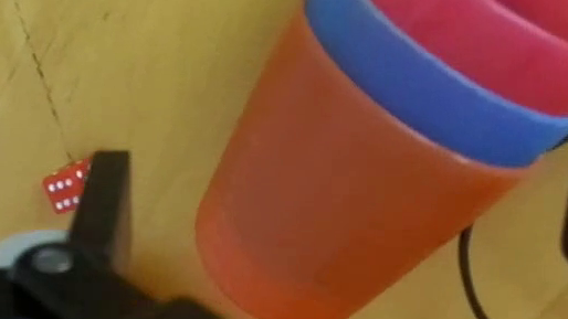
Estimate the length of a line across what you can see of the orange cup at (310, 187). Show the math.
Real size ≈ 6.1 cm
Edge pixels: (233, 133), (417, 262)
Size in pixels = √((417 − 233)² + (262 − 133)²) = 225 px
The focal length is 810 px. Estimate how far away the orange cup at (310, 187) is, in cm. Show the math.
Distance = focal length × real size / size in pixels = 810 × 6.1 / 225 = 22.0 cm
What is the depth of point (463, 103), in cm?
17.8
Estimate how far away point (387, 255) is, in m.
0.213
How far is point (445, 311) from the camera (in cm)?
26.9
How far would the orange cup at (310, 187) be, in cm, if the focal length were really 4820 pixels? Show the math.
Distance = focal length × real size / size in pixels = 4820 × 6.1 / 225 = 130.7 cm
